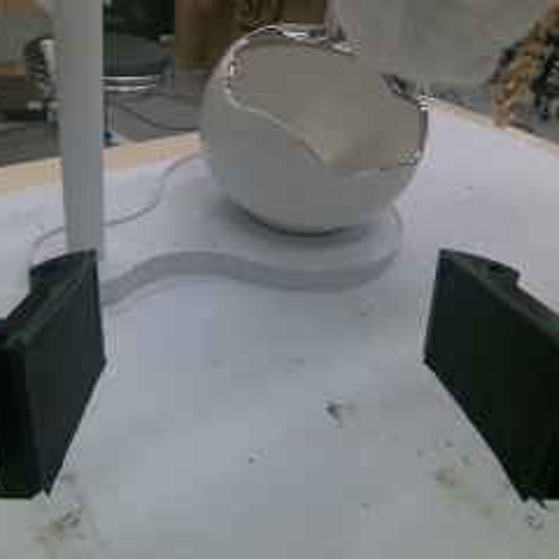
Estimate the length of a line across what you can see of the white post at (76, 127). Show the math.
Real span ≈ 1.9 cm
Edge pixels: (59, 128), (103, 127)
Span in pixels = √((103 − 59)² + (128 − 127)²) = 44 px
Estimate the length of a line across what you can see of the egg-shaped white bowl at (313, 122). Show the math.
Real span ≈ 12.5 cm
Edge pixels: (214, 67), (392, 199)
Span in pixels = √((392 − 214)² + (199 − 67)²) = 222 px
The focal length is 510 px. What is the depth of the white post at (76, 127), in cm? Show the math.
Depth = focal length × real span / span in pixels = 510 × 1.9 / 44 = 22.0 cm
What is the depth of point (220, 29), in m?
2.456
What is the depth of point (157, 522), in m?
0.176
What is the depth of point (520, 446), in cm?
8.1
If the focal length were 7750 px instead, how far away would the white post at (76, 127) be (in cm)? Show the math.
Depth = focal length × real span / span in pixels = 7750 × 1.9 / 44 = 334.7 cm
